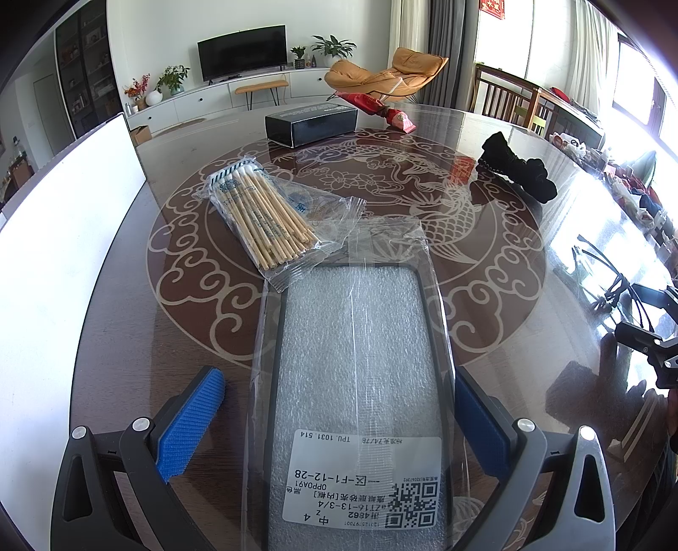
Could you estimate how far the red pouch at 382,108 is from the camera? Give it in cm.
31 centimetres
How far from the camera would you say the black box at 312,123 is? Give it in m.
0.26 metres
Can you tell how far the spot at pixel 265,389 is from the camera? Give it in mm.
115 millimetres
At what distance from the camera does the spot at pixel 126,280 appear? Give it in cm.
16 centimetres
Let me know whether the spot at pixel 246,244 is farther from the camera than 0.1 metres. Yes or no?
yes
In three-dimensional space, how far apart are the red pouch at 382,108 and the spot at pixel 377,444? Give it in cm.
40 centimetres
